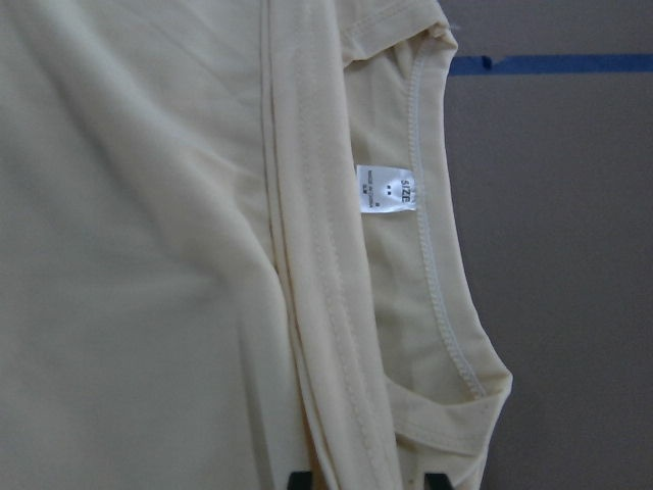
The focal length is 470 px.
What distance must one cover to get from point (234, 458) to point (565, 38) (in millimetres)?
240

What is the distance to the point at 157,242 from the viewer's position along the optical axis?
18.9 centimetres

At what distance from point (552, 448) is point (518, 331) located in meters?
0.045

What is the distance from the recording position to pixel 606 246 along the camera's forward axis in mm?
204

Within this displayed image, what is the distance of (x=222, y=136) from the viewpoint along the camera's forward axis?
0.201 metres

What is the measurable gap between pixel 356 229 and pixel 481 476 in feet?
0.340

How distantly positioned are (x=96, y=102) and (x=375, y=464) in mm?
182

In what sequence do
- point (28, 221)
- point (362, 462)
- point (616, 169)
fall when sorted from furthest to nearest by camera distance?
point (616, 169), point (28, 221), point (362, 462)

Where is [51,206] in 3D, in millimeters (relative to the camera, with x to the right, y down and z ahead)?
(-114, -15, 194)

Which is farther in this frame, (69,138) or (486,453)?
(69,138)

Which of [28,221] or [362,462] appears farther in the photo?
[28,221]

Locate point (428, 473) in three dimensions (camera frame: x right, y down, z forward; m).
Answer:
(0.034, 0.079, 0.162)

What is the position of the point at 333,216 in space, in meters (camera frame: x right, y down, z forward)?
(0.002, -0.011, 0.189)

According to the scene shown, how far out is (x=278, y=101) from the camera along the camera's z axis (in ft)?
0.660

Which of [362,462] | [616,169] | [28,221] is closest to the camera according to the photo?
[362,462]

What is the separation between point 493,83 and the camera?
22.1 centimetres

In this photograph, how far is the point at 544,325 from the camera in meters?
0.194

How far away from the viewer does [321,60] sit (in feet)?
0.668

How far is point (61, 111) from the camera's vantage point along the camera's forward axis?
201 mm

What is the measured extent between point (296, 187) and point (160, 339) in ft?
0.260

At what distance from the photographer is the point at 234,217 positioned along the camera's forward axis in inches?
7.40
